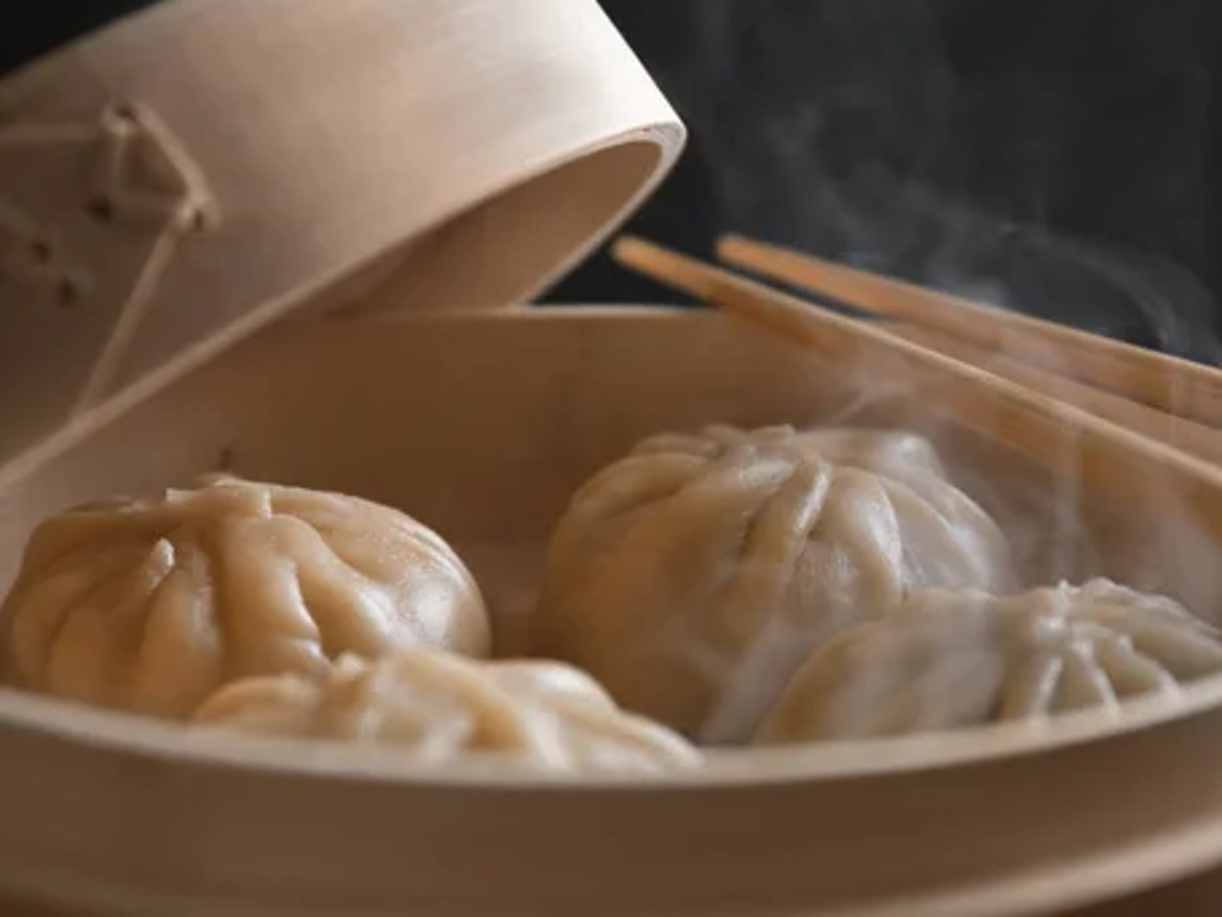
How far does the camera sit from the baozi dumpling at [454, 709]? Roughly is fine. Reply in plain English. The baozi dumpling at [454, 709] lies at roughly 14 inches from the camera.
How far does the camera sit from the point at [196, 79]? Roughly is fine. Reply in plain English. The point at [196, 79] lies at roughly 17 inches from the camera.
How far does the camera sit from the point at [470, 146]? Roughly is fine. Reply in plain English. The point at [470, 146] lies at roughly 18 inches from the camera.
How far does the camera sit from the point at [245, 285]? Roughly is fine. Reply in plain English. The point at [245, 285] lies at roughly 17 inches from the camera.
How far does the camera sit from the point at [612, 631]? Roughly is fine. Reply in plain English. The point at [612, 631] lies at roughly 18 inches from the camera.
